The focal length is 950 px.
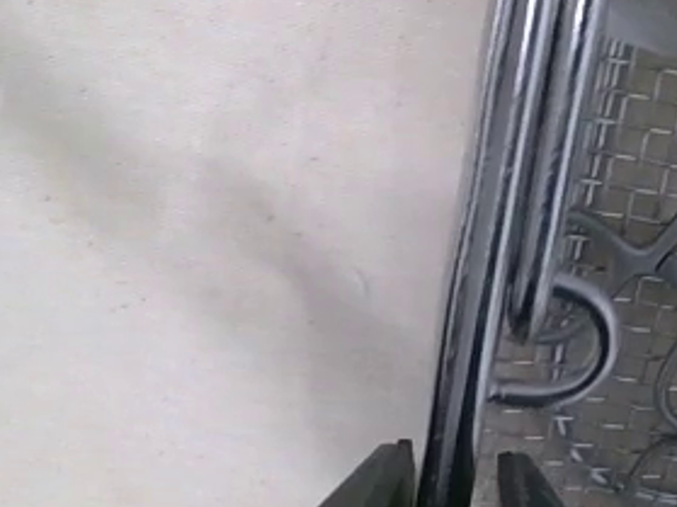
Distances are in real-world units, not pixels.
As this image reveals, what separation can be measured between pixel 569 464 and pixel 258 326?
6.6 centimetres

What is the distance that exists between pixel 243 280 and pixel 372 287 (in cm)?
2.4

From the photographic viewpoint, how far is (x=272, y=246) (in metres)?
0.18

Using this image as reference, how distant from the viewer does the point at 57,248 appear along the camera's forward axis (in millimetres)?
185

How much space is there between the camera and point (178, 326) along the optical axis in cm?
18.6

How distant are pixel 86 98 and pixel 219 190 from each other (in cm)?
2.7

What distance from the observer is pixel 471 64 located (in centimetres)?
16.6

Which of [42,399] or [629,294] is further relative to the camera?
[42,399]

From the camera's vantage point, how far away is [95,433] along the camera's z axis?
0.19 metres

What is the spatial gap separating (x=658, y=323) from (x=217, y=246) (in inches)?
3.29

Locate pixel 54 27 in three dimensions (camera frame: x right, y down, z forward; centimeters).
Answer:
(-4.7, -3.7, 17.4)

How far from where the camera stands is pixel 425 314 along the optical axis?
179 mm

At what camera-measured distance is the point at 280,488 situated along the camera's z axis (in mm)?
192

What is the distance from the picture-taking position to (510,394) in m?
0.18

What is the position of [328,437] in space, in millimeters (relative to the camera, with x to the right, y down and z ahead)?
(-2, 37, 188)

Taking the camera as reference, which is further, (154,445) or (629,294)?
(154,445)

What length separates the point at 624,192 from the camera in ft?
0.55

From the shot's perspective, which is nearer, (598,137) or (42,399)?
(598,137)

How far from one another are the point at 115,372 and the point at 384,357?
52mm

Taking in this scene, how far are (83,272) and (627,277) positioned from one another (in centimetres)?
10.1

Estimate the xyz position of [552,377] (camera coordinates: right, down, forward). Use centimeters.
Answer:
(4.2, 2.4, 18.1)
